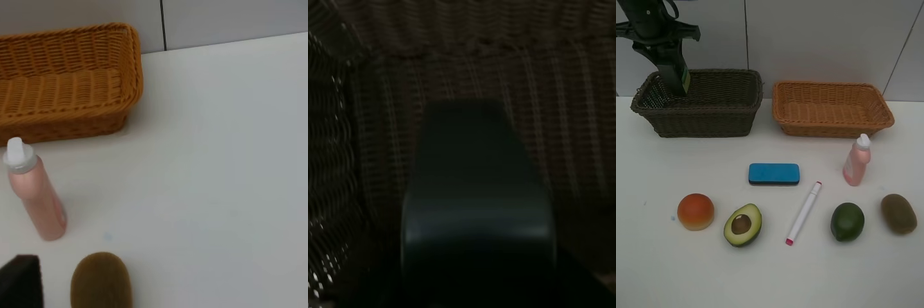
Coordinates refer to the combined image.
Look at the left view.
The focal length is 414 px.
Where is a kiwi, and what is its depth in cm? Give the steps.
Pixel: (100, 290)
Edges: (70, 291), (132, 291)
Size in pixels = 132 - 70 = 62 px
Real size ~ 5.4 cm
Distance = focal length * real size / size in pixels = 414 * 5.4 / 62 = 36.1 cm
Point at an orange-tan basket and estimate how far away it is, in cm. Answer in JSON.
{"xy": [39, 83], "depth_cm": 62.7}
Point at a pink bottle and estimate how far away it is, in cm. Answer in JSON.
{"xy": [36, 193], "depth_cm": 38.4}
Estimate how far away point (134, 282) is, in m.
0.40
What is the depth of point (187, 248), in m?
0.42
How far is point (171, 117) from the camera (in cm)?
55.7
